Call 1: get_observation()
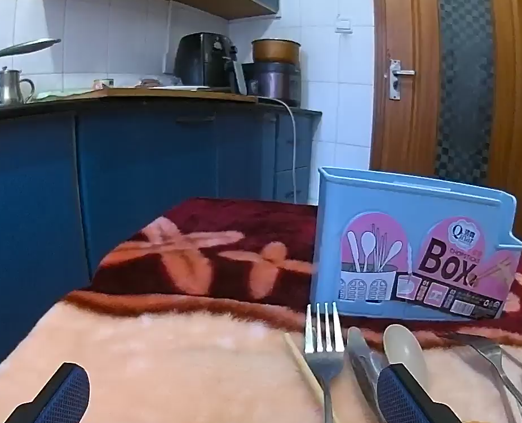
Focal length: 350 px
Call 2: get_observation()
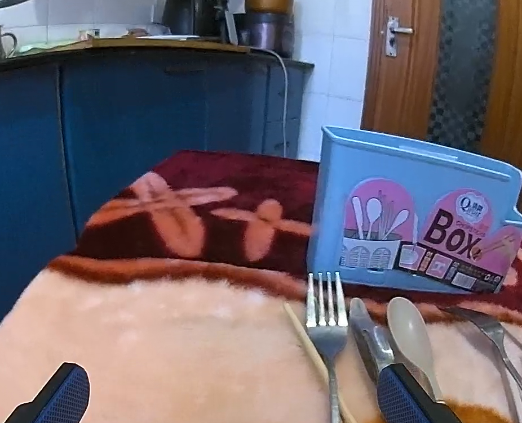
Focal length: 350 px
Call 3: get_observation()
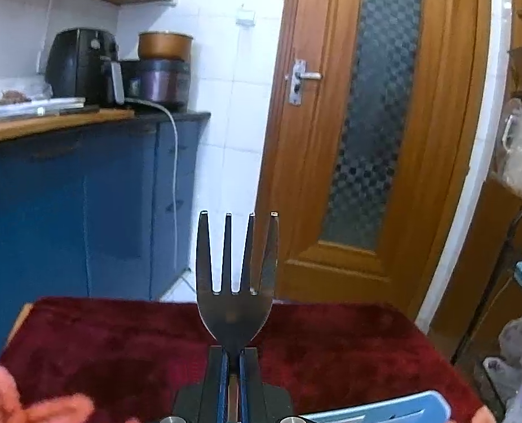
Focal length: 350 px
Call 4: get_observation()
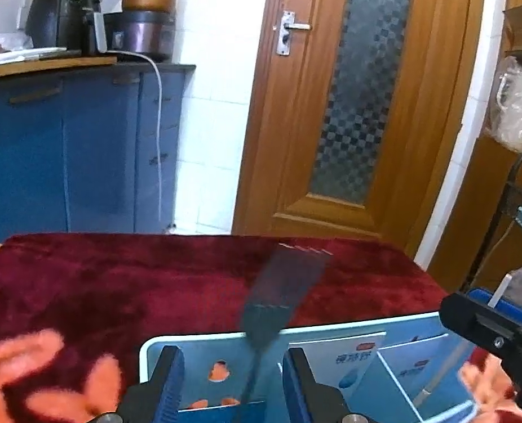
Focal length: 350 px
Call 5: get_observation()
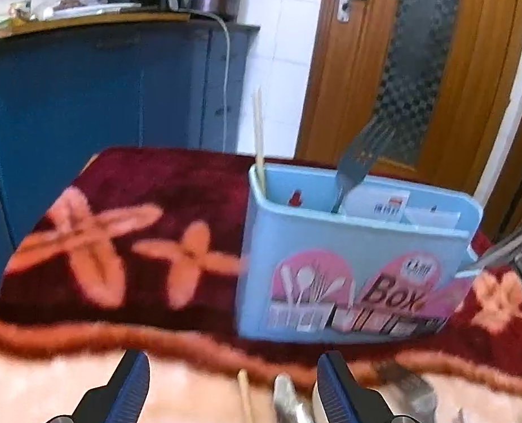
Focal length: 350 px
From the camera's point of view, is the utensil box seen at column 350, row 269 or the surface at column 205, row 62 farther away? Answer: surface at column 205, row 62
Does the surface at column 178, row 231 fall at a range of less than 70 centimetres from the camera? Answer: Yes
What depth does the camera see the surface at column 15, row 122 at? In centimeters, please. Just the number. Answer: 52.5
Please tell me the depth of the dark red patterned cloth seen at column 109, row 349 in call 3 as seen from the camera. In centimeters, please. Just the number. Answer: 33.5
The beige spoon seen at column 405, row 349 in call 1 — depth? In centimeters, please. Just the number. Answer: 19.5
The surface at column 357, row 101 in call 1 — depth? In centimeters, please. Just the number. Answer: 154.5
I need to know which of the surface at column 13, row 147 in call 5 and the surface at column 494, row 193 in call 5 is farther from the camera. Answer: surface at column 494, row 193 in call 5
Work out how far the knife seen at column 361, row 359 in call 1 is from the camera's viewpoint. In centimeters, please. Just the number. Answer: 19.3
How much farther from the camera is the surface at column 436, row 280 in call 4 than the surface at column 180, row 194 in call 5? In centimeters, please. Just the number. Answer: 89.5
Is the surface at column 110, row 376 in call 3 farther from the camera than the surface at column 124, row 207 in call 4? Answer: No
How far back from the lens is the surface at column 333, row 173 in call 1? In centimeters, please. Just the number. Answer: 29.2
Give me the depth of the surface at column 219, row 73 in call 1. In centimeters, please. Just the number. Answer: 124.5
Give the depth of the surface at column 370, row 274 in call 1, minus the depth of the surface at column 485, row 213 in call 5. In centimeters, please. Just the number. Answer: -103.7
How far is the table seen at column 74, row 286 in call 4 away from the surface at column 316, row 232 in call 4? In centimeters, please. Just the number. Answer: 126.5
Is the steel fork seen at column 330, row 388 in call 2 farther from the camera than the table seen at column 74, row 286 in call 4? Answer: No
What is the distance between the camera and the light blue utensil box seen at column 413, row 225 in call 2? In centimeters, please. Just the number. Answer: 23.2
